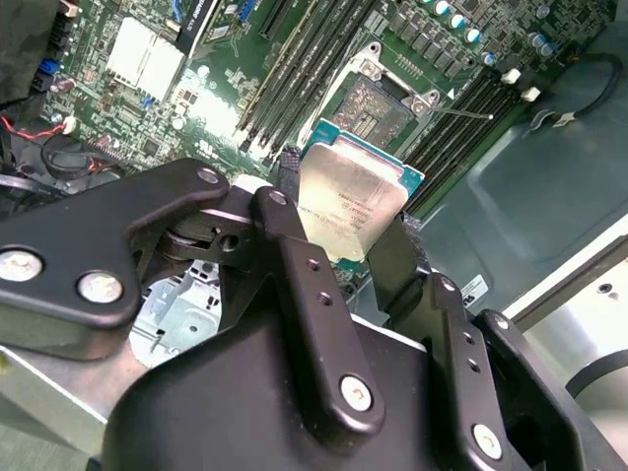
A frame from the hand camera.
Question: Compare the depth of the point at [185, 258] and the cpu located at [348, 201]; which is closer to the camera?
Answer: The point at [185, 258].

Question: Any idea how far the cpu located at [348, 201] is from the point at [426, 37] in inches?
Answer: 7.2 inches.

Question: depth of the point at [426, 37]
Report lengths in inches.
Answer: 10.4 inches.

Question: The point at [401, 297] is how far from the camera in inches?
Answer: 5.1 inches.

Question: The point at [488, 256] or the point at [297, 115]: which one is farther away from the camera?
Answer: The point at [297, 115].

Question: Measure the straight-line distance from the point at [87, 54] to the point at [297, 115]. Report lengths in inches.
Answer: 6.3 inches.

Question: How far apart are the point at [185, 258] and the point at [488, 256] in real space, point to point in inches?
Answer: 8.0 inches.

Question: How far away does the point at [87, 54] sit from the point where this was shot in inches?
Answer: 11.1 inches.

